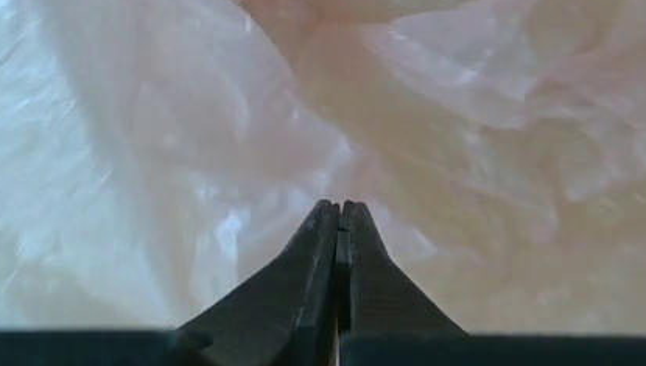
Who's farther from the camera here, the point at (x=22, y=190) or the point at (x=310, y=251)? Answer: The point at (x=22, y=190).
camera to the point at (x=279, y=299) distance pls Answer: 9.1 centimeters.
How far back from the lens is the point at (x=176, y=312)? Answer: 14.9 centimeters.
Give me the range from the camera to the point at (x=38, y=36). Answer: 12.9 centimeters.
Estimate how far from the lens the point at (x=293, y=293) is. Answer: 9.3 centimeters.
